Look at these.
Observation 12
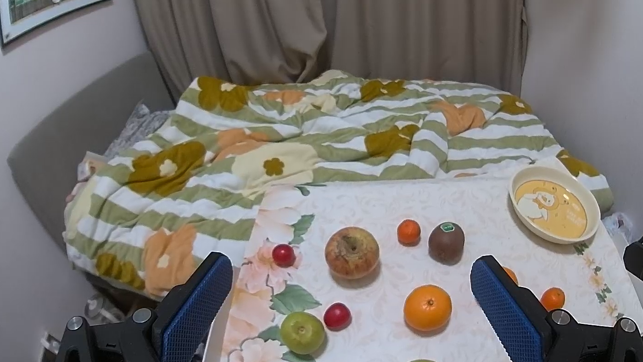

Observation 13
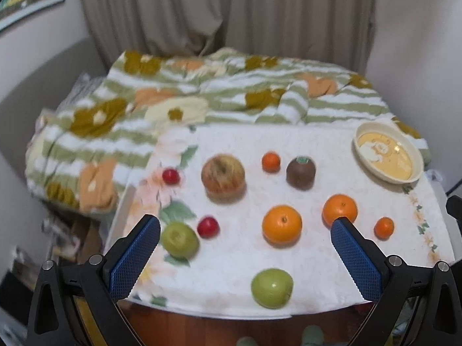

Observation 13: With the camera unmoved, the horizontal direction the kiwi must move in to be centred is left.
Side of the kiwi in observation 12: right.
